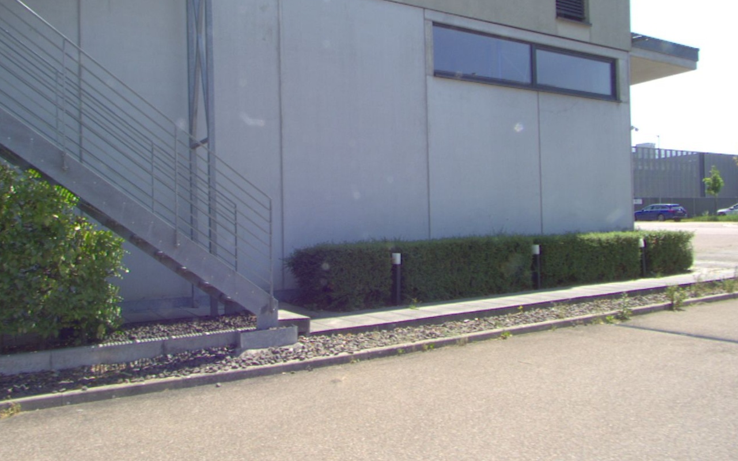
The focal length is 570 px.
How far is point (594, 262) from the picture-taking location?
10.7 meters

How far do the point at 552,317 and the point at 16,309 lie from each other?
21.6 ft

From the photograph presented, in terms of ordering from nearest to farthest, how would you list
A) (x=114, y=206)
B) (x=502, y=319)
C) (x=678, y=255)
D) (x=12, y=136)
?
(x=12, y=136), (x=114, y=206), (x=502, y=319), (x=678, y=255)

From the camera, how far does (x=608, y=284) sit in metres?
10.8

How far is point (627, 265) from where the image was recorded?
36.9 ft

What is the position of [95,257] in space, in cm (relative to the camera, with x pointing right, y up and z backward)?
(-255, -24, -504)

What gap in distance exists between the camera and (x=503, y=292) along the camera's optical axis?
944 centimetres

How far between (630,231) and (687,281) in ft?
7.38

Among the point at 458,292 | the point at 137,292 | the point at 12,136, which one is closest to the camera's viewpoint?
the point at 12,136

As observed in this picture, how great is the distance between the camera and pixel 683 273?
40.7 ft

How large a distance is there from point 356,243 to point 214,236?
263 cm

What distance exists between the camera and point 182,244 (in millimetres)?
5438

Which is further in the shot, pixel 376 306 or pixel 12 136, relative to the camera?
pixel 376 306

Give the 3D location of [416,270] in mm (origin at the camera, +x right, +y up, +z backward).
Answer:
(672, -550, -8392)

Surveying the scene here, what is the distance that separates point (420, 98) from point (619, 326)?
15.3ft

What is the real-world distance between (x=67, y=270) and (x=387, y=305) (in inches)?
182

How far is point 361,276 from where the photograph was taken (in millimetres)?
7860

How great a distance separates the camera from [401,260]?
8339 millimetres

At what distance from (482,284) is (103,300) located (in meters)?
5.87

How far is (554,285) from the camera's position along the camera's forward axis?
1022 cm

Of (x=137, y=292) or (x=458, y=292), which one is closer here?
(x=137, y=292)

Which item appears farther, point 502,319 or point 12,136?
point 502,319

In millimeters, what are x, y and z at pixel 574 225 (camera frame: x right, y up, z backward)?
(4227, 110, -12296)
